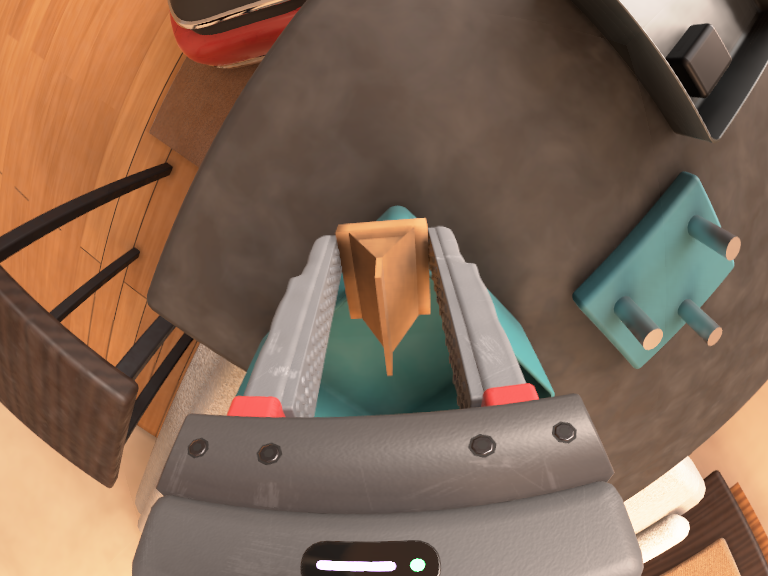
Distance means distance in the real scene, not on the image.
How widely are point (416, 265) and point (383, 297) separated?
4.3cm

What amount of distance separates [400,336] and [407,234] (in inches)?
1.84

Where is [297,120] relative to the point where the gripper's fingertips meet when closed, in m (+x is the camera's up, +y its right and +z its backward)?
(0.097, -0.060, -0.058)

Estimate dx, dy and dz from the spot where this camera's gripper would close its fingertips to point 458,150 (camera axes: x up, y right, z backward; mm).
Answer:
(77, 52, -67)

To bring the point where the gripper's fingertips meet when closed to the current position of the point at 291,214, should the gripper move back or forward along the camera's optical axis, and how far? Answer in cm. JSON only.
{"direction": "forward", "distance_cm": 9.1}

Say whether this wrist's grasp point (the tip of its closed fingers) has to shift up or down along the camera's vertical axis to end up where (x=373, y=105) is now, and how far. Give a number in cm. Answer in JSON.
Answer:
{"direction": "up", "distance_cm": 10.4}

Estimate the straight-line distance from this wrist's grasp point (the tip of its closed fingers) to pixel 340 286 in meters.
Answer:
0.051

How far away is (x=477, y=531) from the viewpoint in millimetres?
41

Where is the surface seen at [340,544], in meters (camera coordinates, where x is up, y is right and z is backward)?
(-0.036, -0.006, -0.041)

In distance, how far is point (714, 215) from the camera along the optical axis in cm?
21.8

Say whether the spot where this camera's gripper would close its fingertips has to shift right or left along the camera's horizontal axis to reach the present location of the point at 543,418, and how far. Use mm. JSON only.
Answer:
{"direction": "right", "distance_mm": 29}

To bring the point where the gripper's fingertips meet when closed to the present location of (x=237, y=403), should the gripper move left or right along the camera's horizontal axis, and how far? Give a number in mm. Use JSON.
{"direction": "left", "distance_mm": 34}

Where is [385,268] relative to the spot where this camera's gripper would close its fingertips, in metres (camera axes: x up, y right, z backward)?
(-0.012, 0.001, 0.032)

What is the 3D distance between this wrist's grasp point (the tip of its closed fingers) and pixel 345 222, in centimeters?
10.2

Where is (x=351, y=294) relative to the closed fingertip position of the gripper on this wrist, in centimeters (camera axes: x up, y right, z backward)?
(-2.2, -1.6, -0.5)

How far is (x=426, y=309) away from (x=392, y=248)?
5.0 centimetres

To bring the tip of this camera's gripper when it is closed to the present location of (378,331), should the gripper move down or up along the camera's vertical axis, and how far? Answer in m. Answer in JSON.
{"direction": "down", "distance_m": 0.039}

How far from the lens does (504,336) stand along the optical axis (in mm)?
93

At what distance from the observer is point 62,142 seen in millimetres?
880

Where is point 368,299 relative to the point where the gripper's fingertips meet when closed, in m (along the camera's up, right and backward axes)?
(-0.024, -0.007, 0.009)
